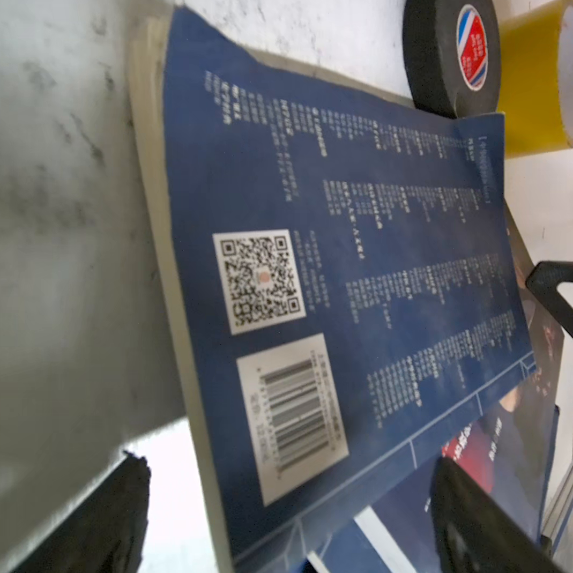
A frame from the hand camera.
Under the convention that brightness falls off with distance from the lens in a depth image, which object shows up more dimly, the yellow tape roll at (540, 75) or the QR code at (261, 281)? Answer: the yellow tape roll
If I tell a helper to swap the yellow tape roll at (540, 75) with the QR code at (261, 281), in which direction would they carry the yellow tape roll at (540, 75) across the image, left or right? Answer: left
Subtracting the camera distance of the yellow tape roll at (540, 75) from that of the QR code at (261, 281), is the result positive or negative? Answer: negative
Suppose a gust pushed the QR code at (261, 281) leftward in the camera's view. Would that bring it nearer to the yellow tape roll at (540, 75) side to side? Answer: no
